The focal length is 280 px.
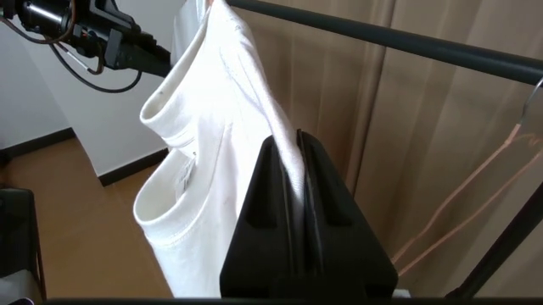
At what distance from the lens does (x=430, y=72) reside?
2.116 feet

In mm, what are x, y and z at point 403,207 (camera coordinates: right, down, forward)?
(470, 187, 952)

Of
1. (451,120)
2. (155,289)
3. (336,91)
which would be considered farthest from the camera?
(155,289)

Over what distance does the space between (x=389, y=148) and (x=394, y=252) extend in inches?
20.67

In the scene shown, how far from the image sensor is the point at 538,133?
55.6cm

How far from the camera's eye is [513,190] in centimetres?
65.6

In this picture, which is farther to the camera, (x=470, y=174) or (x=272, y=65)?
(x=272, y=65)

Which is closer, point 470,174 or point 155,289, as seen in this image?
point 470,174

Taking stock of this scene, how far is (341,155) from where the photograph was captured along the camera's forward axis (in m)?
1.042

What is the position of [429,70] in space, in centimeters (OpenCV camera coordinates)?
(38.2, -19.9, 64.4)

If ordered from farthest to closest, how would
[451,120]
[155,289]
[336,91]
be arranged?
[155,289] → [336,91] → [451,120]

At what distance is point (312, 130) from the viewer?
108.1 cm

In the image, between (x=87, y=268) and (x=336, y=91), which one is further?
(x=87, y=268)

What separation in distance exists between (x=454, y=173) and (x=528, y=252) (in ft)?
0.908

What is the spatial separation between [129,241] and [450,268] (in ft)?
4.747

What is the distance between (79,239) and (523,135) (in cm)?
182.6

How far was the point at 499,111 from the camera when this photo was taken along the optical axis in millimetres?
585

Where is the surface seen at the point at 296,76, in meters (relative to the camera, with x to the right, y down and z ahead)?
(0.098, -0.279, 0.987)

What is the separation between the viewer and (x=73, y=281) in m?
1.246

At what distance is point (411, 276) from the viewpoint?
1137 millimetres

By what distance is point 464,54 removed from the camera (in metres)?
0.288

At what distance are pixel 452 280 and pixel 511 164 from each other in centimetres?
56.8

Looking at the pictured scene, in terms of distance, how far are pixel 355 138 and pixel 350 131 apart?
2.8cm
